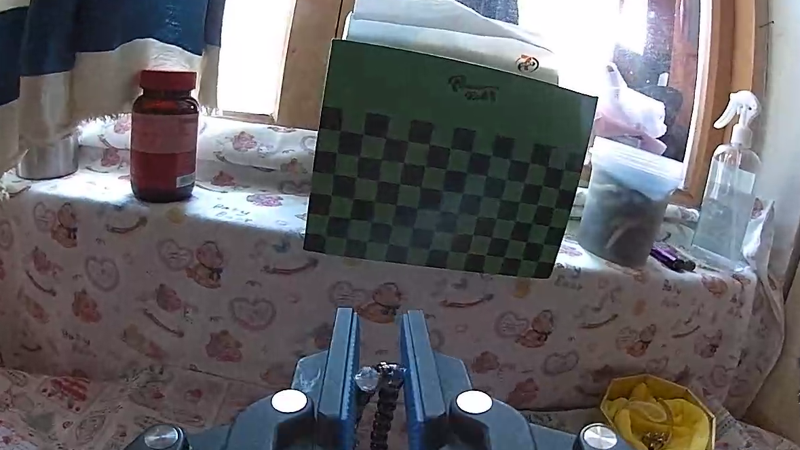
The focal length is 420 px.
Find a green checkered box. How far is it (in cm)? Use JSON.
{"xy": [444, 174], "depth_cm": 25.1}
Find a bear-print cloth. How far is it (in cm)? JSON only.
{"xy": [173, 275], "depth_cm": 29.2}
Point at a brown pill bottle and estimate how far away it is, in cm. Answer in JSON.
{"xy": [164, 134], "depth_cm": 28.3}
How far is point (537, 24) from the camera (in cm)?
82.9
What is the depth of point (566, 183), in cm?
25.6
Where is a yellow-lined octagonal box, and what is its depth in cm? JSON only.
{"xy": [659, 417], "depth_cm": 27.8}
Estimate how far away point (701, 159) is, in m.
0.461
